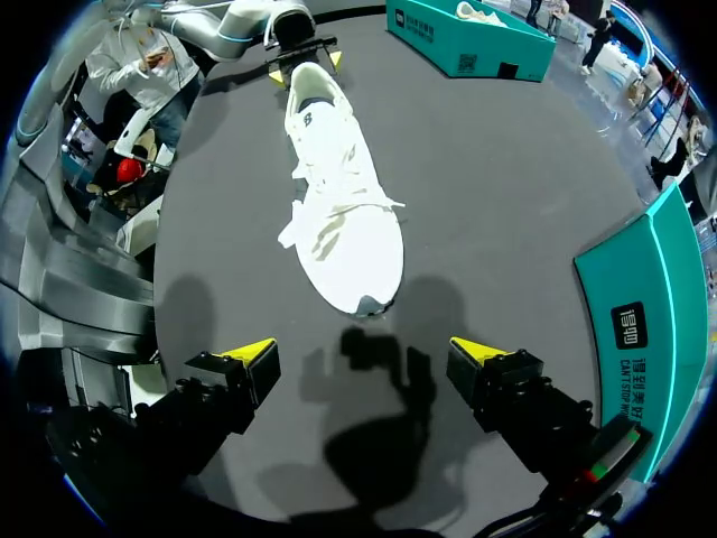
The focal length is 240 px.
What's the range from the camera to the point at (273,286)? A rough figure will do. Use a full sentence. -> From the viewpoint of this photo, the point at (273,286) is 0.26 m away.
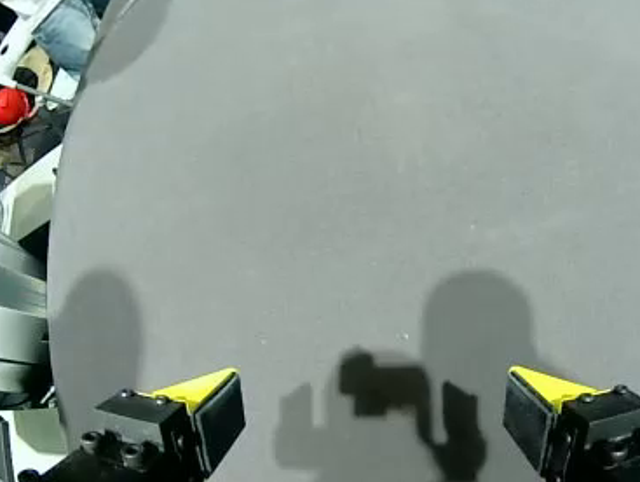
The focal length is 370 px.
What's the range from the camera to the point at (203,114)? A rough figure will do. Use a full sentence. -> From the viewpoint of this photo, the point at (203,114) is 0.33 m away.
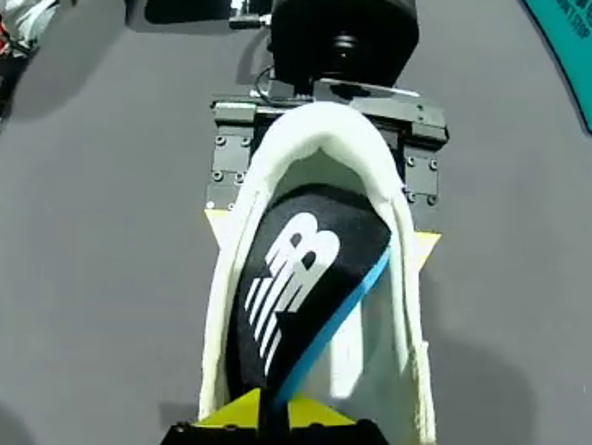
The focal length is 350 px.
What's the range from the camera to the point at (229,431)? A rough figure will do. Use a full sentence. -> From the viewpoint of this photo, the point at (229,431) is 0.08 m away.
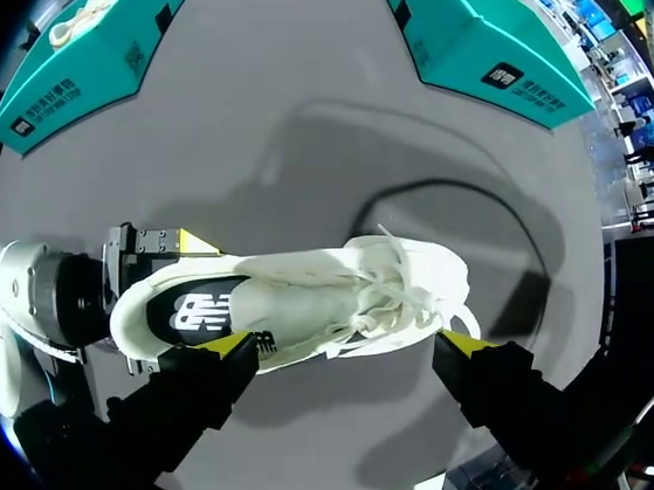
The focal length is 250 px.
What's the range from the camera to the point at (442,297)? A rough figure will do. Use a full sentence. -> From the viewpoint of this photo, the point at (442,297) is 0.20 m away.
